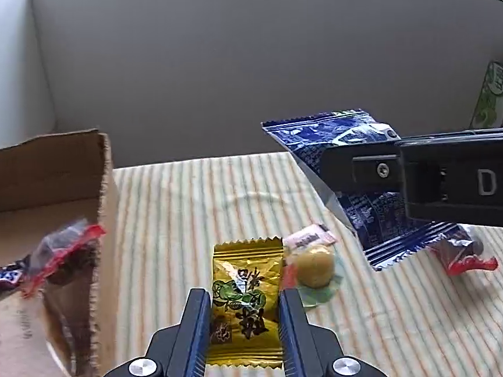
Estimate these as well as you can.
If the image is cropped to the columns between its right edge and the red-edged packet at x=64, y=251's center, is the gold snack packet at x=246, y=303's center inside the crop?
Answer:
Yes
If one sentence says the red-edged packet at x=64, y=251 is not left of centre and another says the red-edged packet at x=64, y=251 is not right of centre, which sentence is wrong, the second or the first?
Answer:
The first
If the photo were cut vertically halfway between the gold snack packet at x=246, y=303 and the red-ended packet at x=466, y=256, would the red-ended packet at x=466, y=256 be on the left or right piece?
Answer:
Right
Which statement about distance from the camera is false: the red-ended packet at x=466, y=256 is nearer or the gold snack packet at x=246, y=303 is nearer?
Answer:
The red-ended packet is nearer
